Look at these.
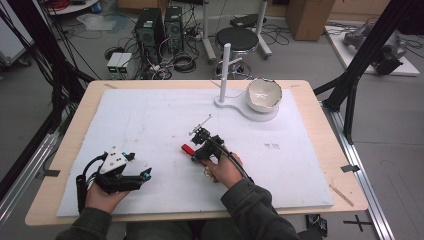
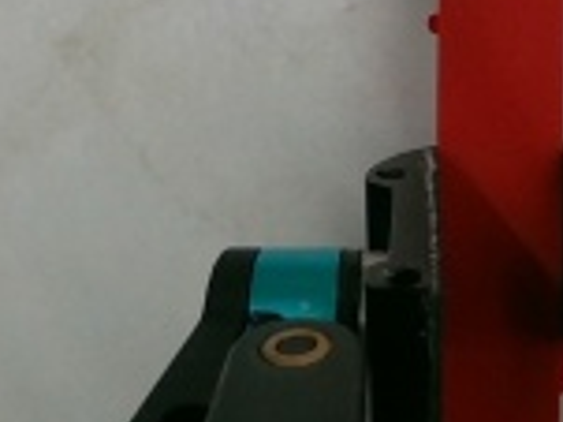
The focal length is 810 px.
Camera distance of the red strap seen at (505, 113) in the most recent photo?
approximately 3.5 inches
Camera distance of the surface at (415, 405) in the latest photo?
approximately 2.9 inches
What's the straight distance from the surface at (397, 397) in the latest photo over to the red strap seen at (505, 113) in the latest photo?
approximately 1.4 inches
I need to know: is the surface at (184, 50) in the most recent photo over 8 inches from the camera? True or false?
false
